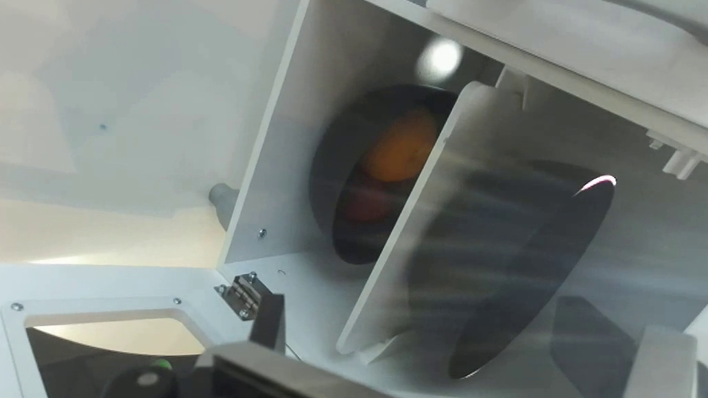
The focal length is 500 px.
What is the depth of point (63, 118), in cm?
35.0
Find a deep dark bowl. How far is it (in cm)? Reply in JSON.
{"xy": [512, 230], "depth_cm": 31.5}
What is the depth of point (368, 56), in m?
0.41
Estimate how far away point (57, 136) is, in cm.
35.6
